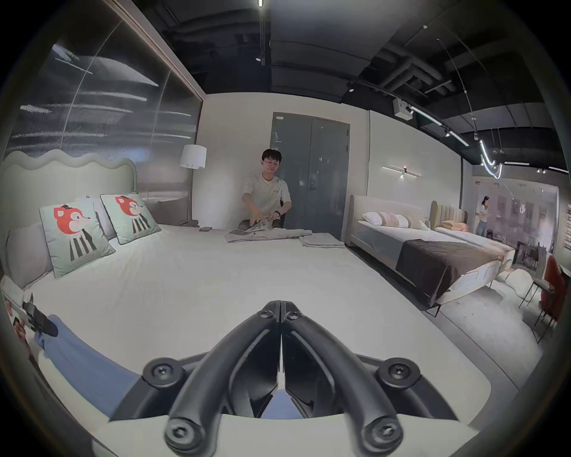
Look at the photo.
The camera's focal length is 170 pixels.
whether pixel <386, 340> is farther from the viewer than pixel <384, 142>
no
From the camera, how far is pixel <201, 123>? Tell me briefly.
Somewhere near 2.49 meters.
how about pixel <382, 327>, is it farther than 0.9 meters from the camera
no
distance from camera to pixel <364, 251>? Tell me briefly.
I'd estimate 2.59 meters.
Depth reading at pixel <385, 266>? Tell me briefly.
About 1.97 meters.
Pixel <386, 340> and pixel <201, 123>: distance? Tell me briefly.
Roughly 3.62 meters.
